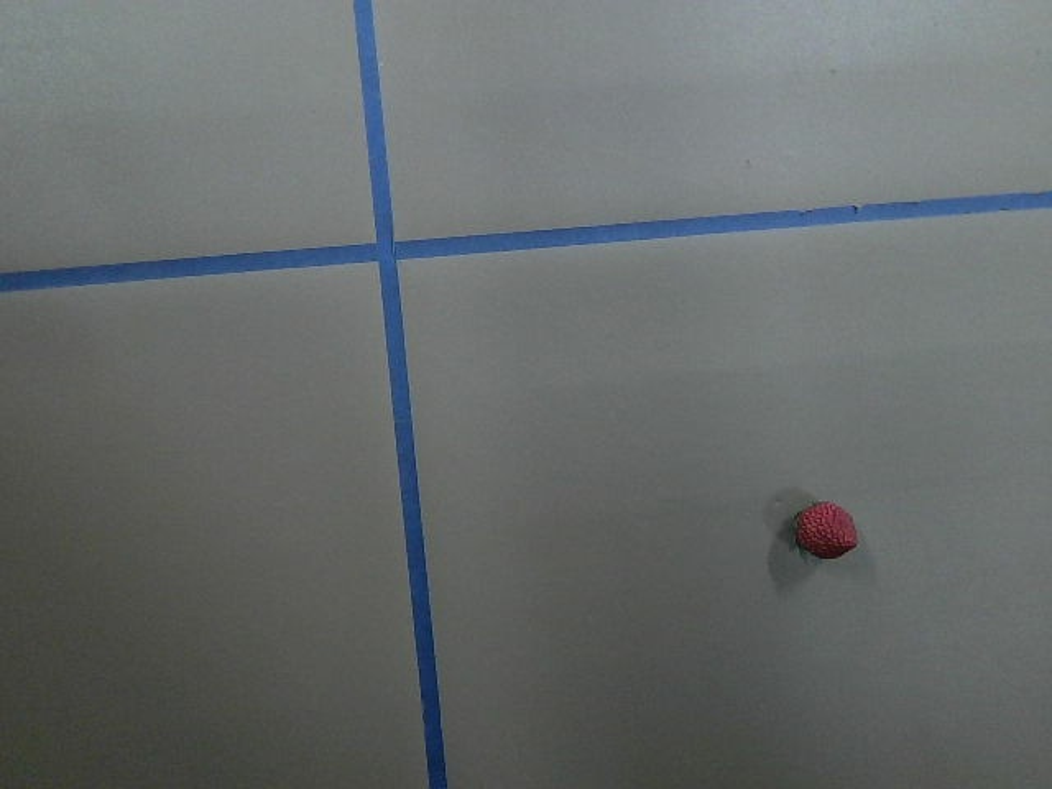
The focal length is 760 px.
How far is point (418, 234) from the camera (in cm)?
41.9
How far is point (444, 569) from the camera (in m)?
0.42
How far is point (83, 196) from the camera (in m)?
0.41
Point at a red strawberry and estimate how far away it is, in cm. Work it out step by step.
Position in the image: (827, 533)
Endpoints: (798, 530), (855, 530)
Apparent size = 855 - 798 = 57 px
Actual size ~ 2.9 cm
Distance = focal length * actual size / apparent size = 760 * 2.9 / 57 = 38.7 cm
